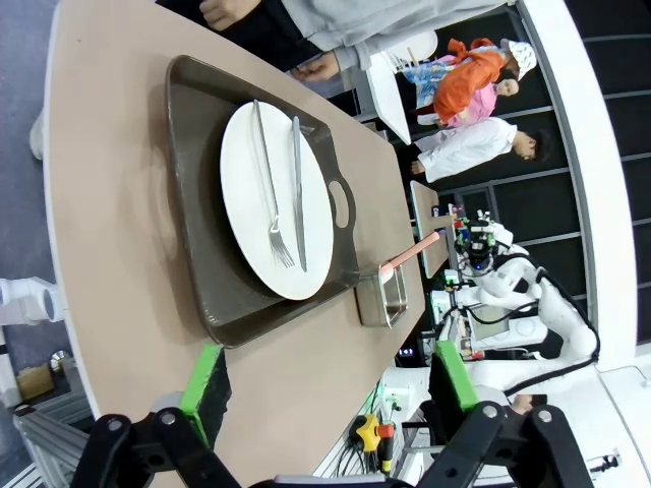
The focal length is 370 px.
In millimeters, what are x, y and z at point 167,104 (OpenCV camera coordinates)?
(-142, -132, 296)

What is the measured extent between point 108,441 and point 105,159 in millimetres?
243

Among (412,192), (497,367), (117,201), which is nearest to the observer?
(117,201)

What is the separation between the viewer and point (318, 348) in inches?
20.66

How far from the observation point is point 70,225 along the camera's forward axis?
0.220 meters

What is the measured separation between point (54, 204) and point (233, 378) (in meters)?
0.237

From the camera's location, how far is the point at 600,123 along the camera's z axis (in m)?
3.213

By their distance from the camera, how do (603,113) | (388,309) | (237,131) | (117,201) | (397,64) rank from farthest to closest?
1. (603,113)
2. (397,64)
3. (388,309)
4. (237,131)
5. (117,201)

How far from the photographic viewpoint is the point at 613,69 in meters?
2.961

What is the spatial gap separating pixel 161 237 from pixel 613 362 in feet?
17.169

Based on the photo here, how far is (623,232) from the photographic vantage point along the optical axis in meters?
3.322

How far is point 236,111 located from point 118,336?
10.67 inches

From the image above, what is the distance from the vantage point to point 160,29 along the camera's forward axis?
31.7cm

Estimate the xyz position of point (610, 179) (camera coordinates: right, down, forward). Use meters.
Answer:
(3.293, -0.809, 3.296)

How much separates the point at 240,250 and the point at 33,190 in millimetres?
1050

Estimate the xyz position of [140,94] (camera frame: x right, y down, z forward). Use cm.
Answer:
(-17.0, -14.4, 29.3)

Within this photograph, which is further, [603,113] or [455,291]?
[603,113]

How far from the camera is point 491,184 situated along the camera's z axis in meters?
4.113

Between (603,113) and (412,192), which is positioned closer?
(412,192)

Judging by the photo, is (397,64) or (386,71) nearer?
(386,71)

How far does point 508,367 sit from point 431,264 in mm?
1399

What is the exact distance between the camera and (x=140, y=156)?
289 millimetres

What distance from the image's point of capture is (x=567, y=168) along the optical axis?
3631mm
